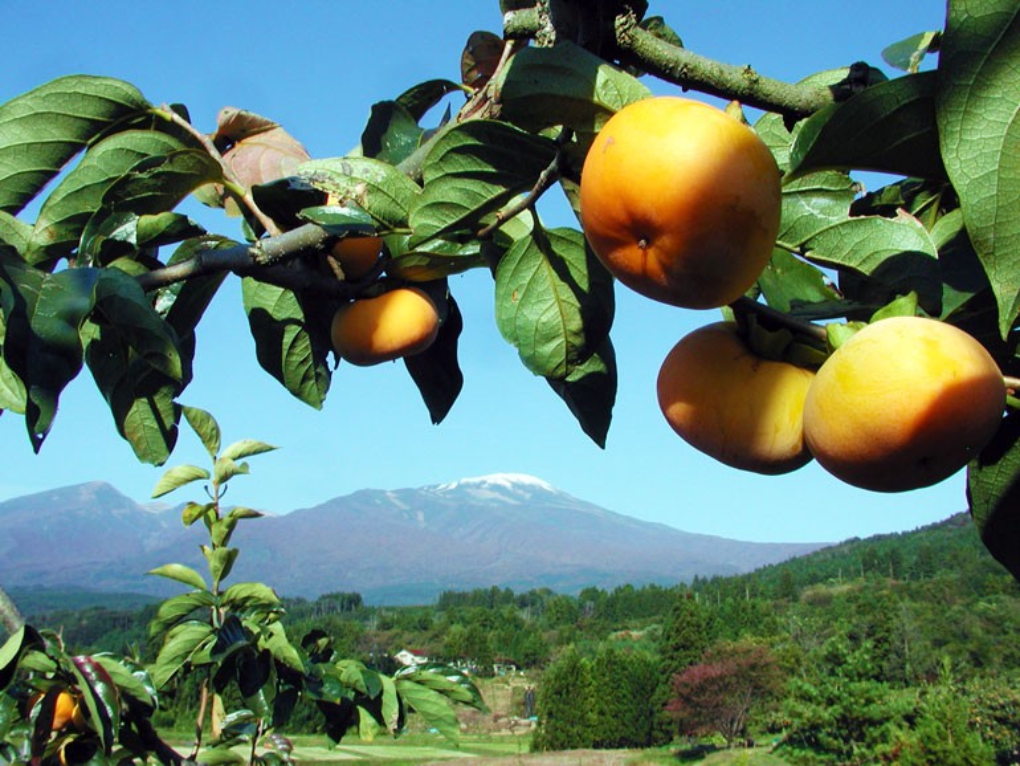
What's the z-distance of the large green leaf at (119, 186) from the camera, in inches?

Depth: 29.3 inches.

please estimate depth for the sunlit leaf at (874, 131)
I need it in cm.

That's 53.4 centimetres.

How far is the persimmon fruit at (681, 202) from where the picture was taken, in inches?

Maybe 21.7 inches.

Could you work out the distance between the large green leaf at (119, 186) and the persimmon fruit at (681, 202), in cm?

About 34.1 centimetres, straight-line.

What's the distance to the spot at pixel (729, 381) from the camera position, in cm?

The spot at pixel (729, 381) sits about 64.1 centimetres away.

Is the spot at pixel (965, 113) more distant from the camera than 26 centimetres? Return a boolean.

True

